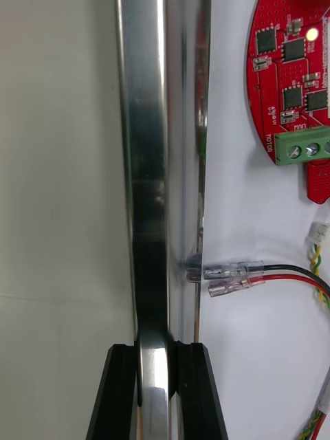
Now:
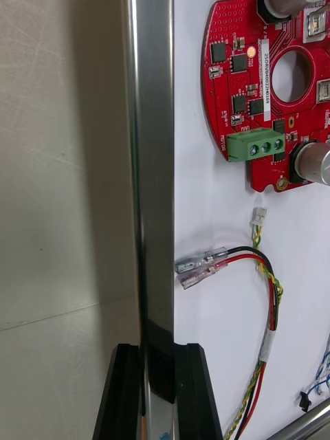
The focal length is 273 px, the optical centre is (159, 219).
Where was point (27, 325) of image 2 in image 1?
out of view
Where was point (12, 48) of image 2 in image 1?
out of view
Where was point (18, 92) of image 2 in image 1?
out of view
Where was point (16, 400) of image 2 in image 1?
out of view
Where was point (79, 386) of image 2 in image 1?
out of view
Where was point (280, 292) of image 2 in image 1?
out of view
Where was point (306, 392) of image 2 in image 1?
out of view
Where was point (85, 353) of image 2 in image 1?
out of view
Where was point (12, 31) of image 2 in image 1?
out of view
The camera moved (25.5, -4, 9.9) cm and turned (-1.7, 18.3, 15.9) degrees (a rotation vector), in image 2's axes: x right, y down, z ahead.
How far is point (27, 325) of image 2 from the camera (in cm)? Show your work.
Same point in image 1: out of view, so can't triangulate
Estimated depth ≈ 10.9 cm
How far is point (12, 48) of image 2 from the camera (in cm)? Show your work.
Same point in image 1: out of view, so can't triangulate
Estimated depth ≈ 7.9 cm
